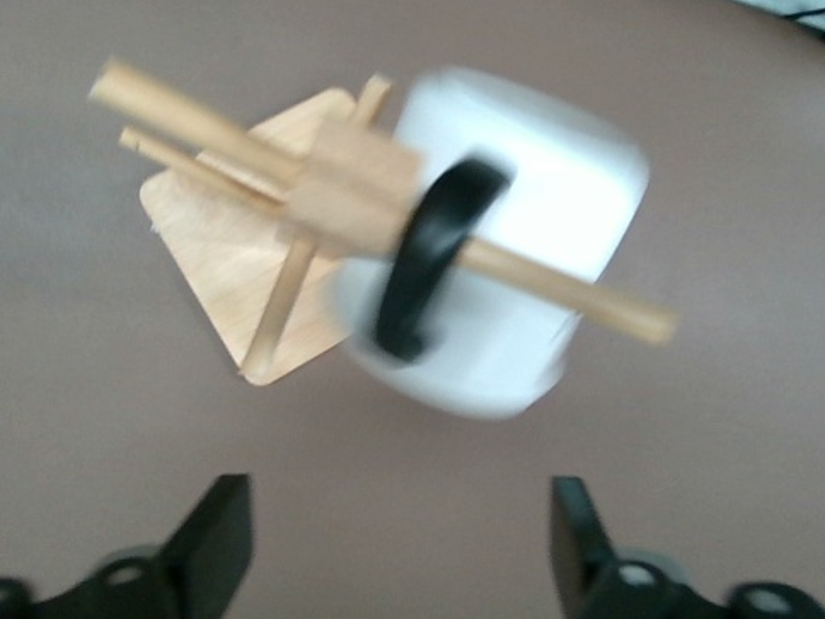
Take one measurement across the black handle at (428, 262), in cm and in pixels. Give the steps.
Physical size ≈ 5.8 cm
Endpoints: (384, 351), (482, 156)
Size in pixels = √((482 − 384)² + (351 − 156)²) = 218 px
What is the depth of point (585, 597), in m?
0.117
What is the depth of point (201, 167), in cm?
31.0
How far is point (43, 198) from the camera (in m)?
0.435
